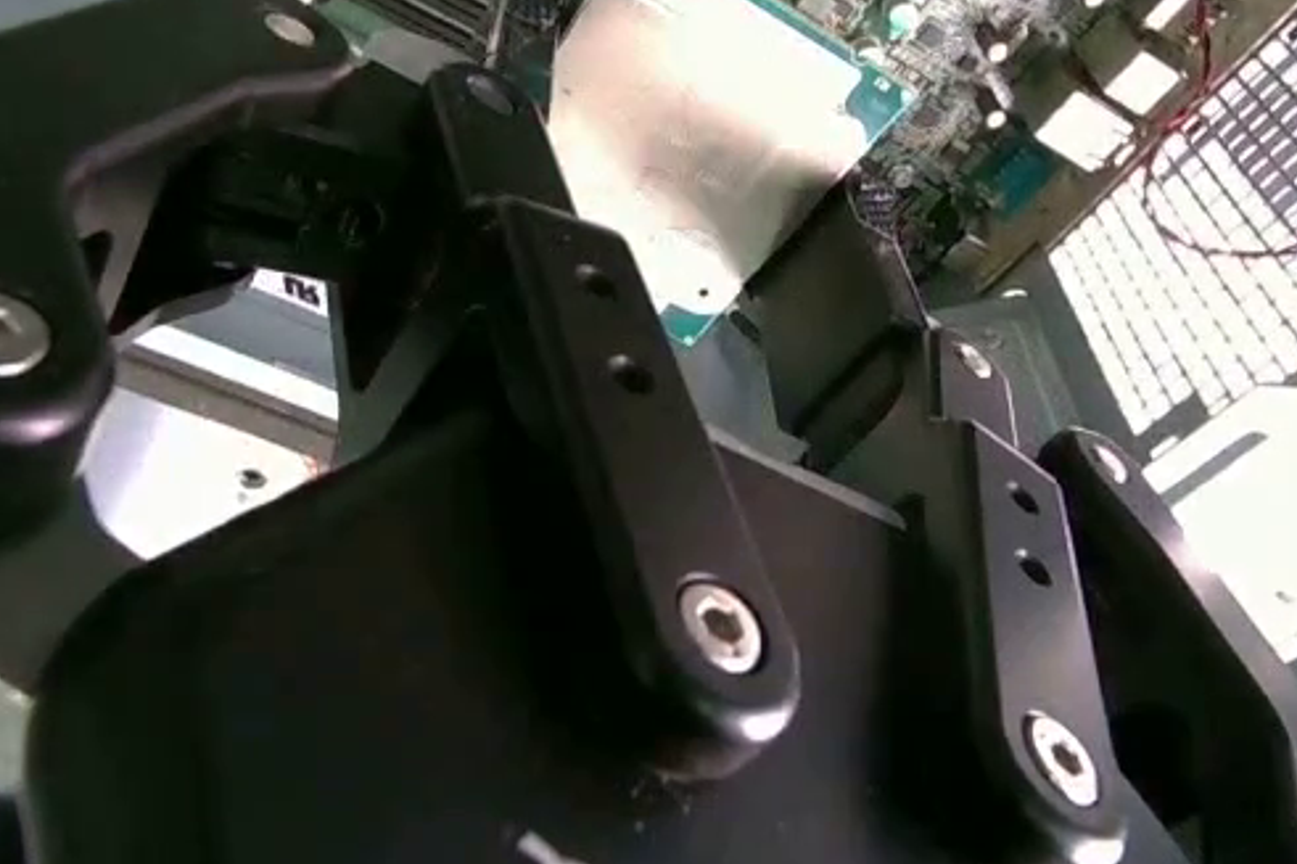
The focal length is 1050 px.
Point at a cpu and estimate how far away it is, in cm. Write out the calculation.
Position in the image: (693, 149)
Edges: (575, 15), (800, 219)
Span in pixels = √((800 − 575)² + (219 − 15)²) = 304 px
True span ≈ 4.4 cm
Distance from the camera = focal length × true span ÷ span in pixels = 1050 × 4.4 ÷ 304 = 15.2 cm
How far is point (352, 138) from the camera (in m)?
0.107
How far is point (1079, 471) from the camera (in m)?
0.125
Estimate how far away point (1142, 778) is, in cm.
10.7
